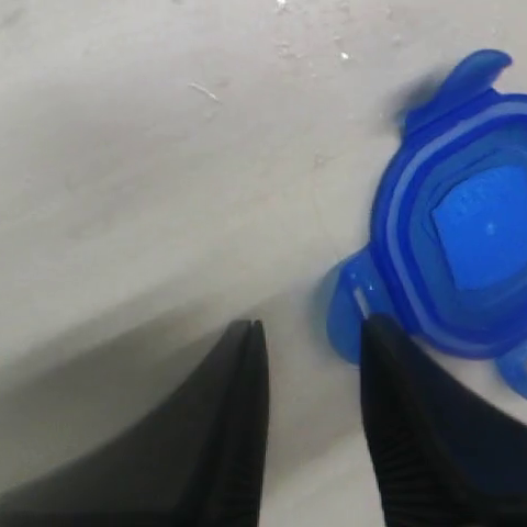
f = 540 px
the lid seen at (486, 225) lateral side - Right.
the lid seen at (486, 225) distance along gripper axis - 5.8 cm.
